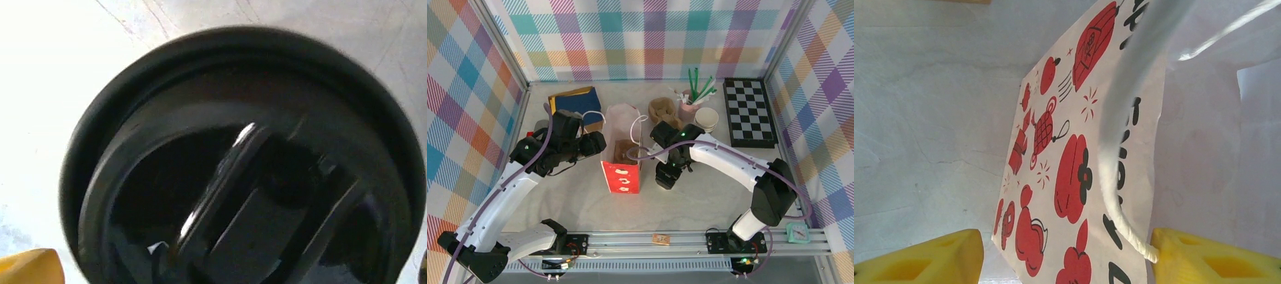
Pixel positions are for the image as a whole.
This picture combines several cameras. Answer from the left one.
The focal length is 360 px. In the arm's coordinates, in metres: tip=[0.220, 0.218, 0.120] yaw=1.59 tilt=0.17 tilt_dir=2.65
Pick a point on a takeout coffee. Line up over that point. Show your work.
Takeout coffee: pixel (249, 194)
Spot straight below the gripper: (241, 267)
Offset right in the picture ≈ 0.001 m
Offset up in the picture ≈ 0.022 m
Picture right, in the arm's axes = (cos(yaw), sin(yaw)) = (cos(1.59), sin(1.59)) = (-0.019, 1.000)
Picture up, in the arm's axes = (-sin(yaw), cos(yaw)) = (-1.000, -0.019)
Move = offset right * picture right + offset up * picture up = 0.001 * (-0.019, 1.000) + 0.022 * (-1.000, -0.019) = (-0.022, 0.001) m
Goal = tip + move = (0.220, 0.218) + (-0.022, 0.001) = (0.198, 0.219) m
Distance to move = sqrt((-0.022)^2 + 0.001^2) = 0.022 m
Already lined up (within 0.02 m)? 0.022 >= 0.02, so no
